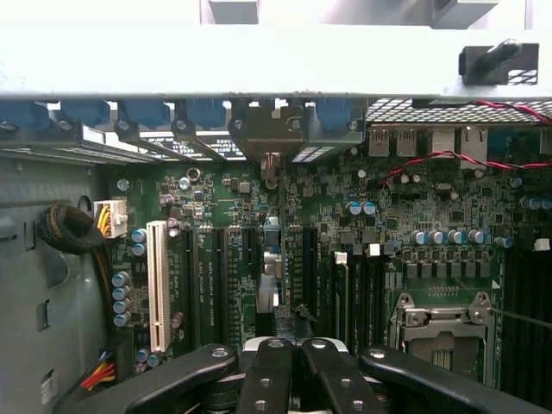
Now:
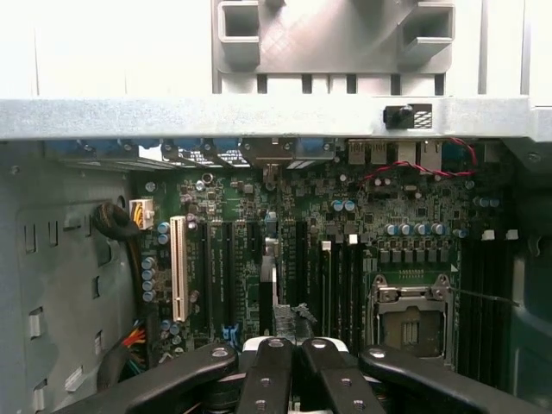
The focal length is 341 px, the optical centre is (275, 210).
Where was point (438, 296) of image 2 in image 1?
[477, 319]
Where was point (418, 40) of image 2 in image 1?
[457, 1]
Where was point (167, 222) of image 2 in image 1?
[144, 228]
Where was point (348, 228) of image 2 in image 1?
[368, 236]
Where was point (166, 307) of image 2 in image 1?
[142, 333]
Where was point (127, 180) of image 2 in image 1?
[93, 176]
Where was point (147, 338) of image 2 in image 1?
[118, 374]
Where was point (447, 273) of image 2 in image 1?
[487, 291]
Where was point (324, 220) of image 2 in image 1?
[338, 226]
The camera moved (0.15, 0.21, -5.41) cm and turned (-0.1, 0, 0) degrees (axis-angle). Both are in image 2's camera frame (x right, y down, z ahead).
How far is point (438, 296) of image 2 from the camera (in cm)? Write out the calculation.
Same point in image 1: (477, 319)
Lens distortion: small
With the camera's turn undone = (477, 319) rotated by (0.1, 0, 0) degrees = (477, 318)
Disparity in x = 477 - 438 = 39 px
Pixels from centre = 477 - 275 = 202 px
Depth = (focal length * move right - pixels from centre * move ahead) / disparity = (341 * 0.15 - 202 * (-5.41)) / 39 = (51.15 - (-1092.82)) / 39 = 1143.97 / 39 = 29.3 cm
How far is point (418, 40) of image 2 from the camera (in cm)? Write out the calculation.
Same point in image 1: (457, 1)
Lens distortion: small
With the camera's turn undone = (457, 1) rotated by (0.1, 0, 0) degrees = (457, 0)
Disparity in y = 0 - 40 = -40 px
Pixels from centre = 0 - 210 = -210 px
Depth = (focal length * move down - pixels from centre * move ahead) / disparity = (341 * 0.21 - (-210) * (-5.41)) / (-40) = (71.61 - 1136.1) / (-40) = -1064.49 / (-40) = 26.6 cm
